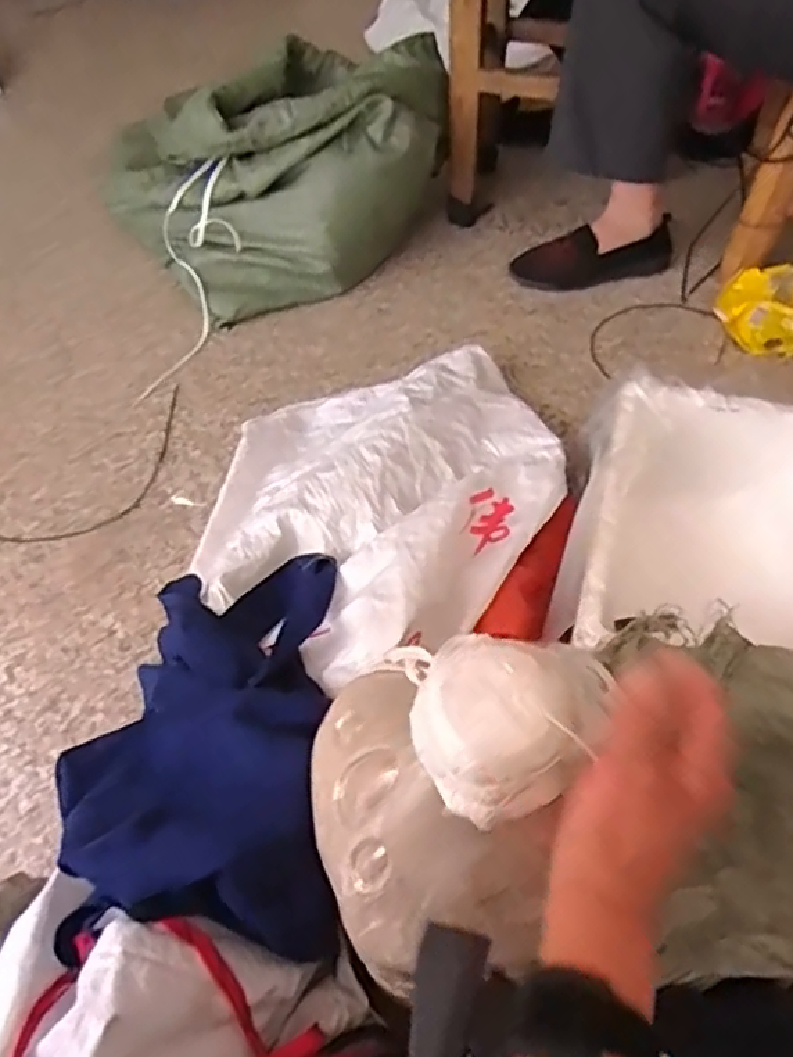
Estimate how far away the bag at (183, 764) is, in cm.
66.1
